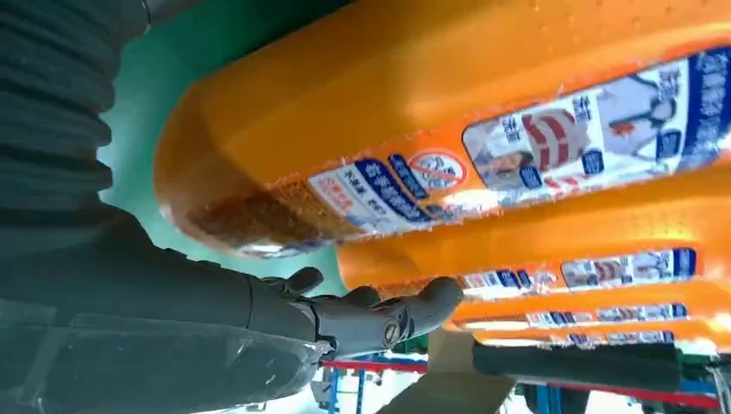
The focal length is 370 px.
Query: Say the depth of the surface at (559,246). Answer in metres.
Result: 0.174 m
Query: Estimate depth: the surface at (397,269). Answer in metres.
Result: 0.219 m
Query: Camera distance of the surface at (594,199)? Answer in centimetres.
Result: 16.5 cm
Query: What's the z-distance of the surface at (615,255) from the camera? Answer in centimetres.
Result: 16.7 cm
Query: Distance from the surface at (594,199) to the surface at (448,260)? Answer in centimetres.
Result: 7.5 cm
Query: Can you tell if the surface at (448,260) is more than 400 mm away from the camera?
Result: no
